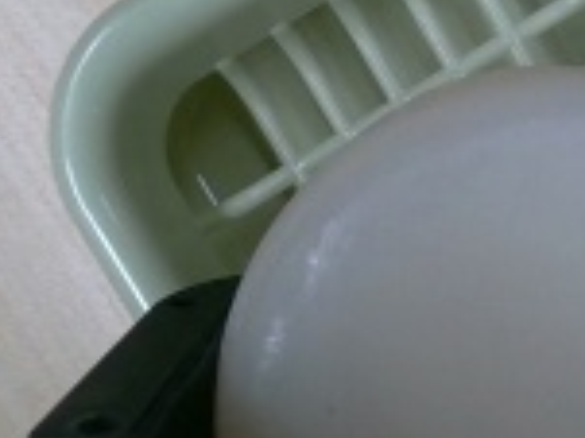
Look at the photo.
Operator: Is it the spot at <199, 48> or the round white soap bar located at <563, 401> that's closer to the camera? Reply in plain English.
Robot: Of the spot at <199, 48> and the round white soap bar located at <563, 401>, the camera is closer to the round white soap bar located at <563, 401>.
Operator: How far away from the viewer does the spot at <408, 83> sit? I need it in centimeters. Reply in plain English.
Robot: From the viewpoint of this photo, the spot at <408, 83> is 11.9 centimeters away.
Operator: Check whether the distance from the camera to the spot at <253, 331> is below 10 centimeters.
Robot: Yes
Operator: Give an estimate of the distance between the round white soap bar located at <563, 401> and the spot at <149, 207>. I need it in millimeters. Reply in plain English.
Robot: From the round white soap bar located at <563, 401> to the spot at <149, 207> it is 63 millimeters.
